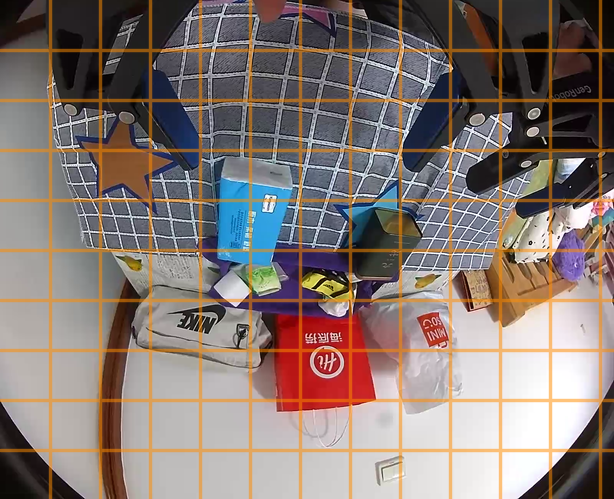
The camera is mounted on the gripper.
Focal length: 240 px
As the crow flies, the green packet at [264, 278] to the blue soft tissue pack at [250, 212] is 19 cm.
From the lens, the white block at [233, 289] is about 42 cm away.
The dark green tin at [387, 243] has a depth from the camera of 35 cm.
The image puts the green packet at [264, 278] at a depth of 44 cm.
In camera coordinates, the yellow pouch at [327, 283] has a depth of 47 cm.
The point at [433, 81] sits 22 cm from the camera.
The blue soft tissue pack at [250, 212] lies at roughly 29 cm from the camera.
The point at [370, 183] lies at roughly 34 cm from the camera.
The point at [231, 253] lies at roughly 35 cm from the camera.
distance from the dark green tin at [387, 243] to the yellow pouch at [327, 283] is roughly 17 cm
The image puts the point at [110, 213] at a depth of 33 cm.
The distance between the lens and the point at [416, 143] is 9 cm.
